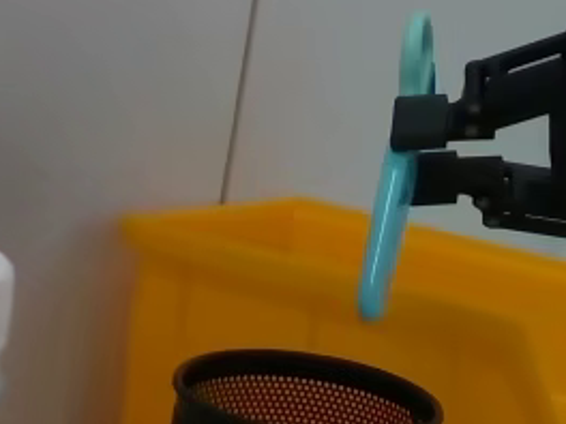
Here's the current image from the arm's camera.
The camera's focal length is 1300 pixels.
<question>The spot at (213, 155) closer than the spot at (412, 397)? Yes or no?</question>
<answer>No</answer>
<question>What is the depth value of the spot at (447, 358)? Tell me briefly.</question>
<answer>Close to 18.7 in.</answer>
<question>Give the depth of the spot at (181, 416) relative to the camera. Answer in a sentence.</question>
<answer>The depth is 15.2 in.</answer>
